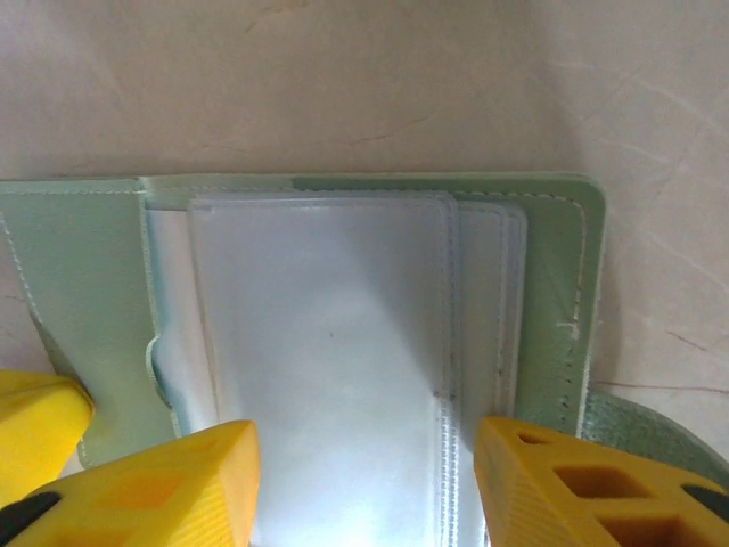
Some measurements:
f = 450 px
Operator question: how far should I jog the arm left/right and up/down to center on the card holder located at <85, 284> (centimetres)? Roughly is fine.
left: 8 cm, up: 2 cm
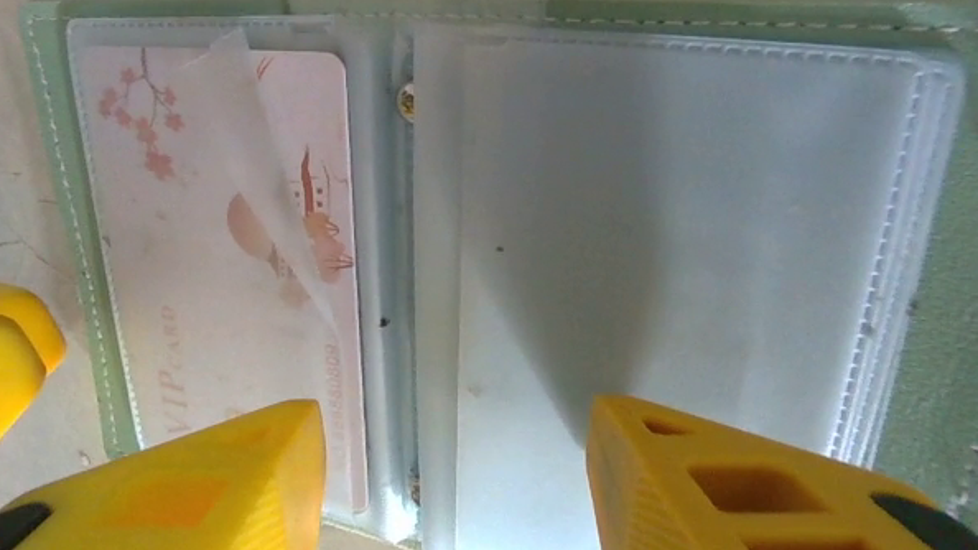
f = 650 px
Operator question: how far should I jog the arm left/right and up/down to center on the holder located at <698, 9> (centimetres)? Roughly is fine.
right: 3 cm, up: 6 cm
